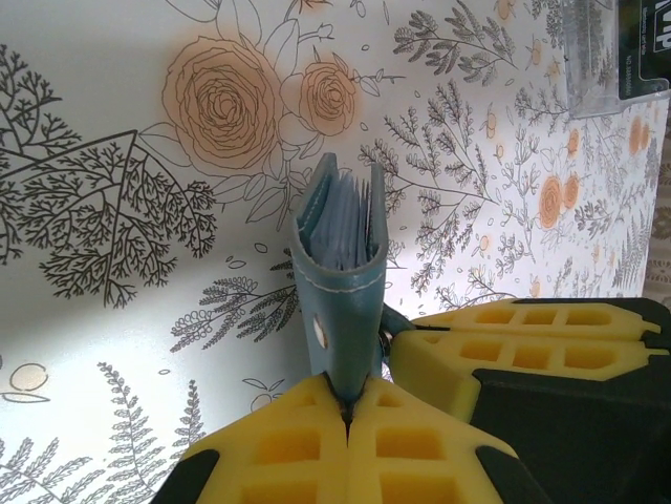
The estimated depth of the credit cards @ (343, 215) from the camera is 3.8 inches.
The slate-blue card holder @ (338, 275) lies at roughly 2.7 inches from the camera.
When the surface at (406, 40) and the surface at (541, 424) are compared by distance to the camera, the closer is the surface at (541, 424).
